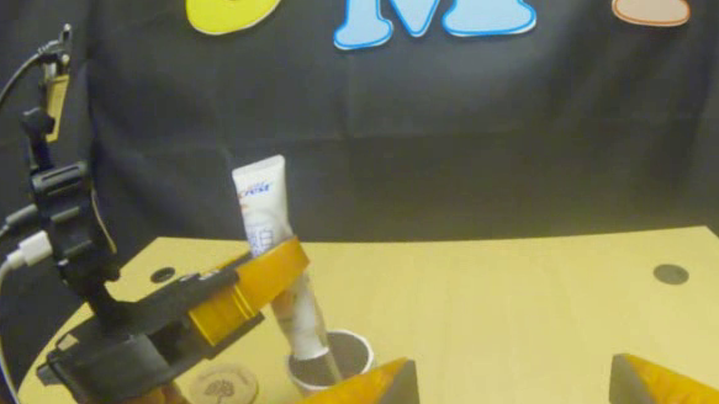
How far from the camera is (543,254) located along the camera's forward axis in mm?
525

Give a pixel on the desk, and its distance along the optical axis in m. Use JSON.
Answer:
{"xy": [524, 323], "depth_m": 0.397}

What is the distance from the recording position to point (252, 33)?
0.732 meters

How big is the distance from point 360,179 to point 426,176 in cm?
12.5

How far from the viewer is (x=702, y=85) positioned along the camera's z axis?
1.426ft

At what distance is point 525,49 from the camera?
21.25 inches

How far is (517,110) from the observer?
582 mm

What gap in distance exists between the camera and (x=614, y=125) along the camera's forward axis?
52.7 centimetres

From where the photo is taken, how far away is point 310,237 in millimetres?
823

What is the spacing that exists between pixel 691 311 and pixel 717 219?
0.342 meters

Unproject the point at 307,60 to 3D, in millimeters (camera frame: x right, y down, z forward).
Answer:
(-116, -292, 705)

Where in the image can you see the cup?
(328, 357)

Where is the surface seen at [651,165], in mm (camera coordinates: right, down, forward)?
(480, -72, 524)

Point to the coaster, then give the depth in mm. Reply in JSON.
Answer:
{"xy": [221, 388], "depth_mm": 382}

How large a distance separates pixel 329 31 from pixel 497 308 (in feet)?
1.954

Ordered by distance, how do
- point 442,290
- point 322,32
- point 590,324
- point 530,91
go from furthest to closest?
point 322,32, point 530,91, point 442,290, point 590,324

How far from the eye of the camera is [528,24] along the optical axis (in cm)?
52.3

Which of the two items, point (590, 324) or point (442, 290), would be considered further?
point (442, 290)

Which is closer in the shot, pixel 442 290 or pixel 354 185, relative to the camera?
pixel 442 290

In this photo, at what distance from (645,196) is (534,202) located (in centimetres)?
20.3
